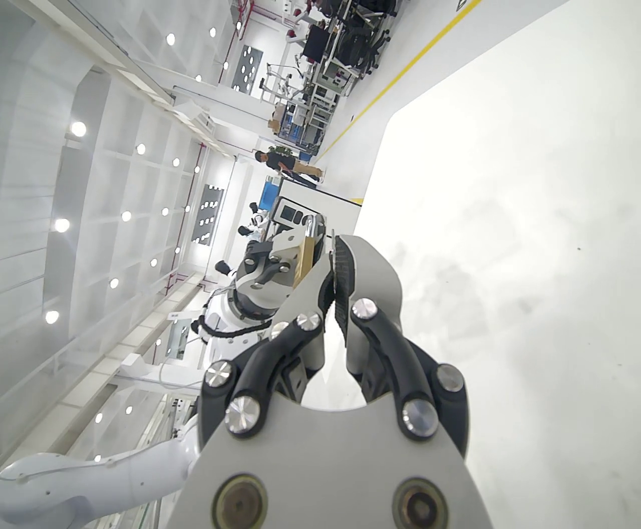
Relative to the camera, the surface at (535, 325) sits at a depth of 16.4 cm.
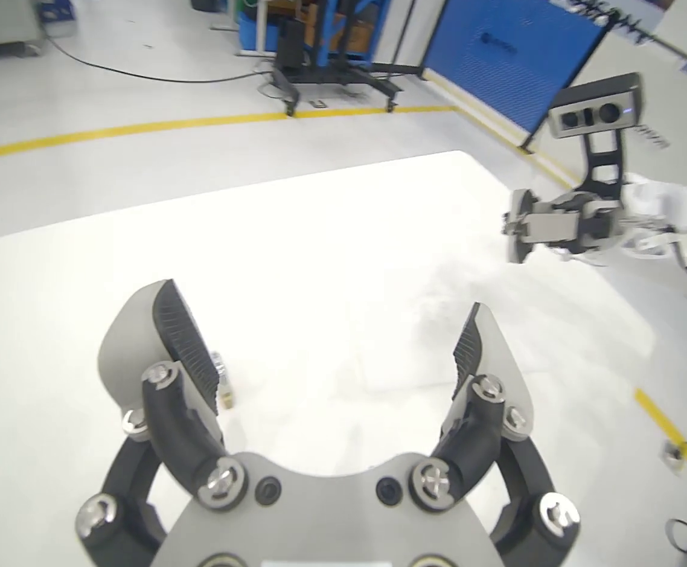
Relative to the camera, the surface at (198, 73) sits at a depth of 211.2 cm.
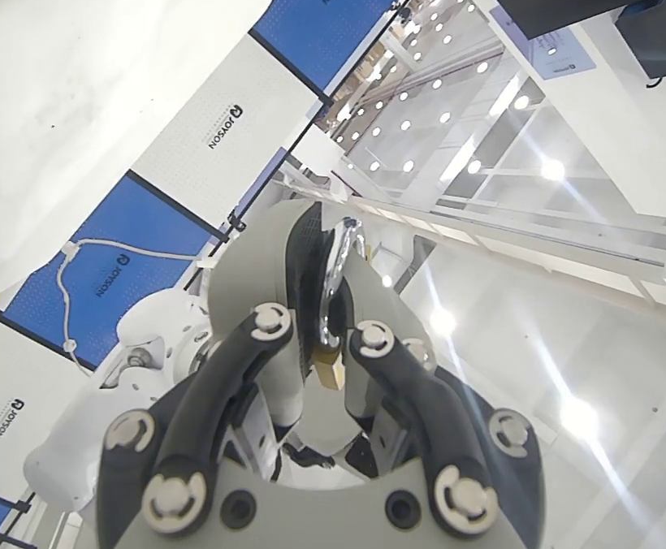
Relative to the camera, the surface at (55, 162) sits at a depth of 30.3 cm.
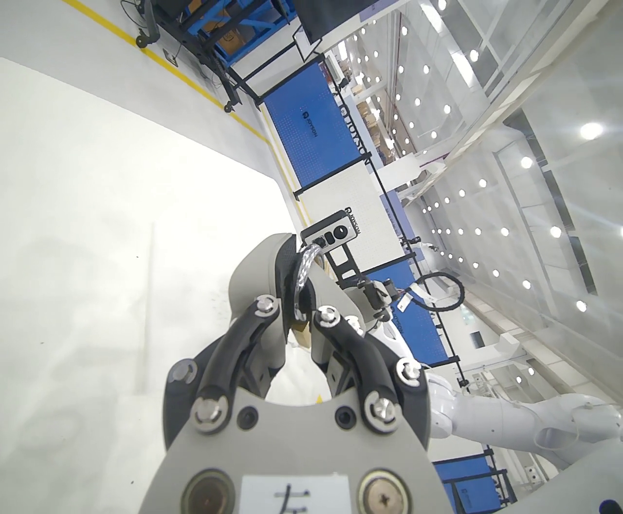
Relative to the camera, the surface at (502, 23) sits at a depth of 285.1 cm.
